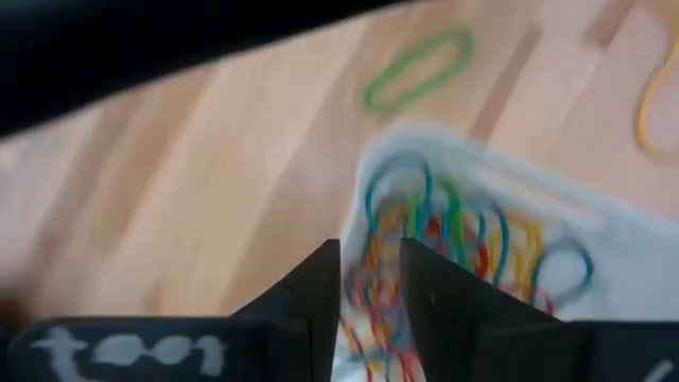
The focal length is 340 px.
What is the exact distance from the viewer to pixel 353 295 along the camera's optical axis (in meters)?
0.216

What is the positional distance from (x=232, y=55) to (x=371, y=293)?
194 millimetres

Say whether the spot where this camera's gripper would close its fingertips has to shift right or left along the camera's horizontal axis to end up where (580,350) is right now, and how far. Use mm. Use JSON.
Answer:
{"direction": "right", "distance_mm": 17}

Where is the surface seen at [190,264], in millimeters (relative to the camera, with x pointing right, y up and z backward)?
(-109, -50, -246)

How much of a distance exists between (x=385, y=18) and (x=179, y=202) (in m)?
0.193

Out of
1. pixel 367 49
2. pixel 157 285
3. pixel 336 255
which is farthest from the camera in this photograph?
pixel 157 285

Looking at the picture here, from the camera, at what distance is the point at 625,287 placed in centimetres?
18.2

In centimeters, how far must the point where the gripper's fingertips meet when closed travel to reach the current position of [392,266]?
10.6

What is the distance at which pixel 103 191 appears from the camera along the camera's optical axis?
27.0 centimetres

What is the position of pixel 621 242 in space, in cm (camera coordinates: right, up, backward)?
(15.1, -2.6, -18.4)

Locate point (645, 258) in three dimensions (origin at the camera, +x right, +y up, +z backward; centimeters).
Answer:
(16.2, -3.4, -18.1)

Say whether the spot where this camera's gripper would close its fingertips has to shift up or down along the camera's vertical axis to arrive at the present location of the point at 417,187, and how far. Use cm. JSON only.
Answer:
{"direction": "up", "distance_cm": 2.4}

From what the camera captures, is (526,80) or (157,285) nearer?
(526,80)

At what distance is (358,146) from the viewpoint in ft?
0.731

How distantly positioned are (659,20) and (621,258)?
0.132m

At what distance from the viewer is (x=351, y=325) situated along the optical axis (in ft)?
0.703

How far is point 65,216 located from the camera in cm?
27.7

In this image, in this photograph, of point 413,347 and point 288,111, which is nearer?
point 413,347

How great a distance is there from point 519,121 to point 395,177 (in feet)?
0.261

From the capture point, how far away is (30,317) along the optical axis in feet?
0.909

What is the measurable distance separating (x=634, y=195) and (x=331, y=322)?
19.4cm

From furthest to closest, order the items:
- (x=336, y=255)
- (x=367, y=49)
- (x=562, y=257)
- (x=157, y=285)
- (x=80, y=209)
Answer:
(x=80, y=209)
(x=157, y=285)
(x=367, y=49)
(x=562, y=257)
(x=336, y=255)

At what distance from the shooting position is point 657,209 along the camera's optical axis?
18.1cm

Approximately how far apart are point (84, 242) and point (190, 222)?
99 mm

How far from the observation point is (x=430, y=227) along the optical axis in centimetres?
20.7

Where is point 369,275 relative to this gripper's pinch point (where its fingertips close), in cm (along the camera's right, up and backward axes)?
(0.7, -3.1, -10.5)

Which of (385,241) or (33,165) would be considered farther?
(33,165)
